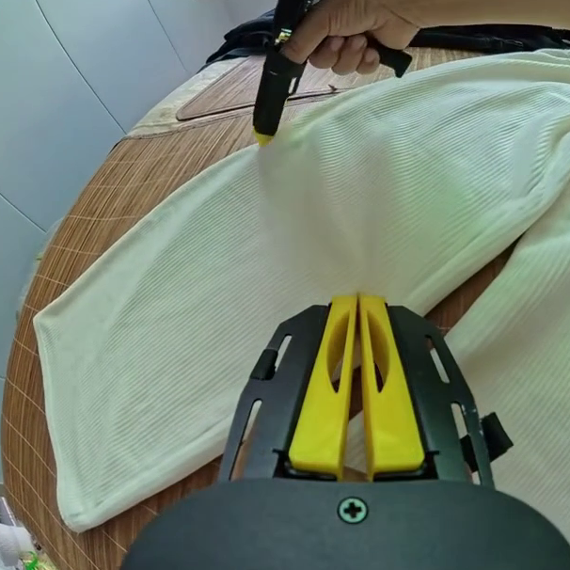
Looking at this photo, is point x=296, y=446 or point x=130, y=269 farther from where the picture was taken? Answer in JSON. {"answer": "point x=130, y=269"}
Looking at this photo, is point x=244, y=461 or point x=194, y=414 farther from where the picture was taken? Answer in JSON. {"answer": "point x=194, y=414"}
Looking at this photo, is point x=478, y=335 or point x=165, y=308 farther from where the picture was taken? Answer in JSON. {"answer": "point x=165, y=308"}
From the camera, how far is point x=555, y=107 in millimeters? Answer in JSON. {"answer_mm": 160}
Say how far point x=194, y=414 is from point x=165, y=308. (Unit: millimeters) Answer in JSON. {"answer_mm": 95}
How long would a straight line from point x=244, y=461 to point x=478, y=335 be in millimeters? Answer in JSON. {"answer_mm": 130}
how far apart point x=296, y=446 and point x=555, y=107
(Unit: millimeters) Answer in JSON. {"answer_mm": 414}
